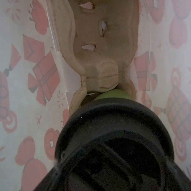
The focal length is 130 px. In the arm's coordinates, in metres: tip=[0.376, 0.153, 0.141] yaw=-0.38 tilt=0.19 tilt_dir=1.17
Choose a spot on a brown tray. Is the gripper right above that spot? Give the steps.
Brown tray: pixel (101, 26)
Where the gripper would land: (113, 159)
Offset right in the image ≈ -0.014 m
Offset up in the image ≈ 0.096 m
Image right, in the arm's axes = (cos(yaw), sin(yaw)) = (cos(-0.38), sin(-0.38)) = (0.929, -0.371)
Image up, in the arm's axes = (-sin(yaw), cos(yaw)) = (0.371, 0.929)
Move = offset right × image right + offset up × image up = -0.014 × (0.929, -0.371) + 0.096 × (0.371, 0.929) = (0.023, 0.094) m
New position = tip + move = (0.376, 0.153) + (0.023, 0.094) = (0.399, 0.247) m
Distance to move = √(0.023² + 0.094²) = 0.097 m
Lined up (within 0.02 m)? 0.097 ≥ 0.02, so no
